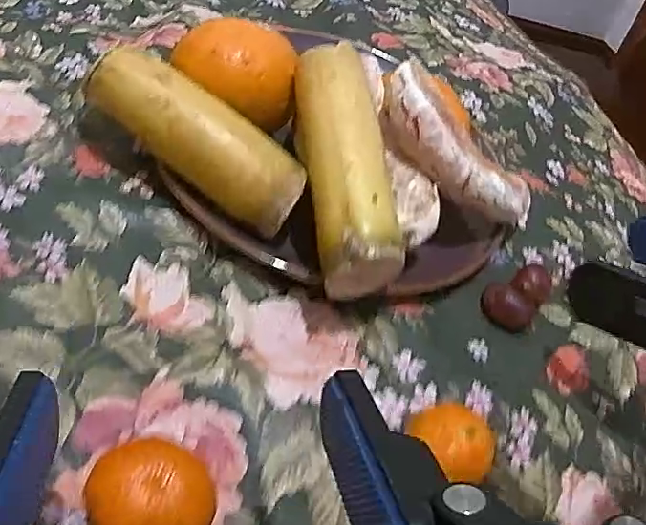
Which would the camera see as farther away: the spot at [35, 36] or the spot at [639, 312]? Answer in a sentence. As for the spot at [35, 36] and the spot at [639, 312], the farther away is the spot at [35, 36].
So how far is the spot at [460, 50] from the spot at [35, 36]? Answer in a sentence. A straight line from the spot at [460, 50] to the spot at [35, 36] would be 33.9 cm long.
Check: the spot at [350, 256] nearer than 40 cm to camera? Write 1 for yes and 0 for no. 1
What is the true 3D distance from the spot at [639, 312] to the spot at [350, 256]? Answer in a sentence. distance from the spot at [639, 312] to the spot at [350, 256] is roughly 10.2 cm
From where the camera stands, is the spot at [460, 50] or the spot at [15, 317] closer? Answer in a sentence. For the spot at [460, 50] versus the spot at [15, 317], closer to the camera is the spot at [15, 317].
